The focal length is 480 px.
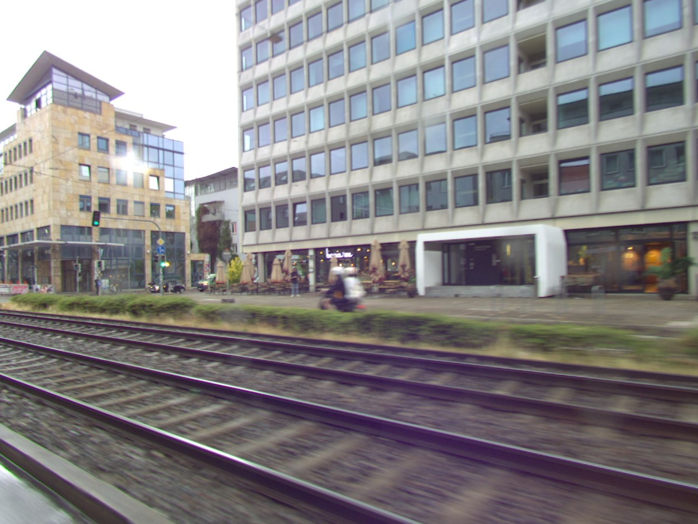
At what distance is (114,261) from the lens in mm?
52828

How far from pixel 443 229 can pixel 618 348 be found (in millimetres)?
22052

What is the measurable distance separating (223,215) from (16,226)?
27239mm

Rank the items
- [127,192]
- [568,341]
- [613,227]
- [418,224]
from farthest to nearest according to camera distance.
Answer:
1. [127,192]
2. [418,224]
3. [613,227]
4. [568,341]

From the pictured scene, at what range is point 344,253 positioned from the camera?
39852 mm

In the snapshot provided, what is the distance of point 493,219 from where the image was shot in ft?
89.3

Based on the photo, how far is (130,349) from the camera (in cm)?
1005

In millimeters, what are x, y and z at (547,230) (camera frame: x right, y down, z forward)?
(9163, -1437, 22974)

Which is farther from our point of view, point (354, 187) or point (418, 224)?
point (354, 187)

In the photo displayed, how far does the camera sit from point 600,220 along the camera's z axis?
24.2m

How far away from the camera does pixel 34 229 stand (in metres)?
50.3

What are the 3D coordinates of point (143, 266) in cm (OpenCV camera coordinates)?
(-2461, 49, 5586)

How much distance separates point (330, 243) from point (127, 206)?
31977mm

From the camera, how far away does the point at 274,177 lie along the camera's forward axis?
37.8 m

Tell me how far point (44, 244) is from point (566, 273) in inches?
1778

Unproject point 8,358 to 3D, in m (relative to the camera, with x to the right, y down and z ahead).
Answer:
(-6.98, 1.92, 9.33)

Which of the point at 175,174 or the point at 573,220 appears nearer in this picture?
the point at 573,220

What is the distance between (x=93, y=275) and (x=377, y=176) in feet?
118

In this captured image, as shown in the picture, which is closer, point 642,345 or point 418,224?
point 642,345

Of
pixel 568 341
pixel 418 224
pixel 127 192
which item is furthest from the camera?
pixel 127 192

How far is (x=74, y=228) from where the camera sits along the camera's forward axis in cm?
4930

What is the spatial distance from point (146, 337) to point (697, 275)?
22.9 metres

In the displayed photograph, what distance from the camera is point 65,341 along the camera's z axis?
11.8 meters
